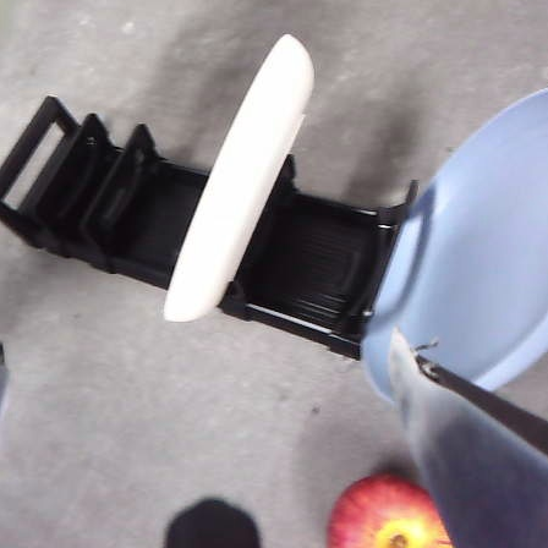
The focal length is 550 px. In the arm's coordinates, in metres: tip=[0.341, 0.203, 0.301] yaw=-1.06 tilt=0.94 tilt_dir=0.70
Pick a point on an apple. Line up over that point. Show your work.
Apple: at (389, 514)
Spot straight below the gripper: (302, 504)
Offset right in the picture ~ 0.052 m
Offset up in the picture ~ -0.012 m
Picture right, in the arm's axes = (cos(yaw), sin(yaw)) = (cos(-1.06), sin(-1.06)) = (0.489, -0.872)
Picture up, in the arm's axes = (-sin(yaw), cos(yaw)) = (0.872, 0.489)
Move = offset right * picture right + offset up * picture up = 0.052 * (0.489, -0.872) + (-0.012) * (0.872, 0.489) = (0.015, -0.051) m
New position = tip + move = (0.341, 0.203) + (0.015, -0.051) = (0.356, 0.152) m
Distance to move = sqrt(0.015**2 + (-0.051)**2) = 0.053 m
Lined up already (within 0.02 m)? 0.053 >= 0.02, so no
